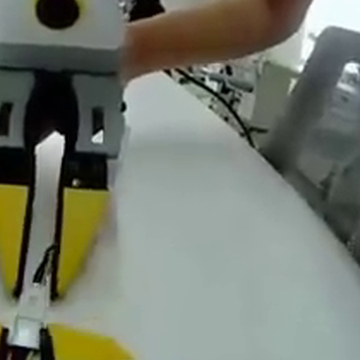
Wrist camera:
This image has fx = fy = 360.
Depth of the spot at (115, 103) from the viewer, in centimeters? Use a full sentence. In camera coordinates, the spot at (115, 103) has a depth of 19.7 centimeters.
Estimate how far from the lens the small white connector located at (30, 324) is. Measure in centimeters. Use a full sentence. The camera sees the small white connector located at (30, 324) at a depth of 11.7 centimeters.
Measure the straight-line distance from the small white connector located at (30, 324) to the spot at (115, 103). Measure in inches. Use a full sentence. As the crow flies, the small white connector located at (30, 324) to the spot at (115, 103) is 5.0 inches.
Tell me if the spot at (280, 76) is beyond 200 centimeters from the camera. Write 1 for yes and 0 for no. 1
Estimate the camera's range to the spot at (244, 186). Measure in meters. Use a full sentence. In this image, the depth of the spot at (244, 186) is roughly 0.308 meters.
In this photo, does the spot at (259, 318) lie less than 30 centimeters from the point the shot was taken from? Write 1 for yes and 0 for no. 1
